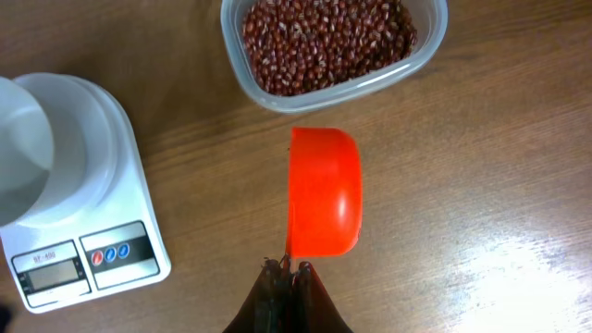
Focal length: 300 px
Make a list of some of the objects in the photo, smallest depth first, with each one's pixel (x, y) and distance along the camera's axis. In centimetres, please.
1. clear plastic container: [429, 17]; 22.2 cm
2. red bean: [293, 47]; 24.5 cm
3. white bowl: [27, 153]; 27.3 cm
4. white digital kitchen scale: [93, 232]; 28.5 cm

